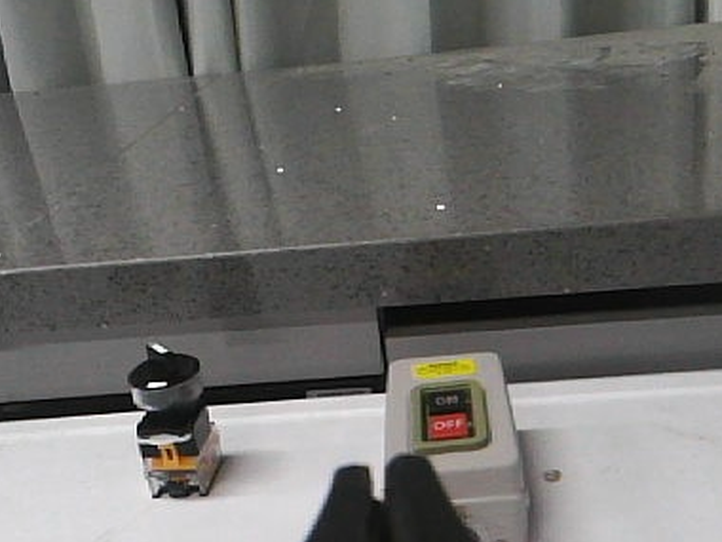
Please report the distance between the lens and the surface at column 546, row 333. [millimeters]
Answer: 527
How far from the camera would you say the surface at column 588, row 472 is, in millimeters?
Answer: 446
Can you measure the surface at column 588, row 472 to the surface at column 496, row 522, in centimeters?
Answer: 8.0
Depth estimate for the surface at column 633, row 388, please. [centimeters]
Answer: 51.2
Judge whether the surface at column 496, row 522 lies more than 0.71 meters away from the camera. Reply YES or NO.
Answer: NO.
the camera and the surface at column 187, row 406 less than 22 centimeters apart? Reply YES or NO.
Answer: NO.
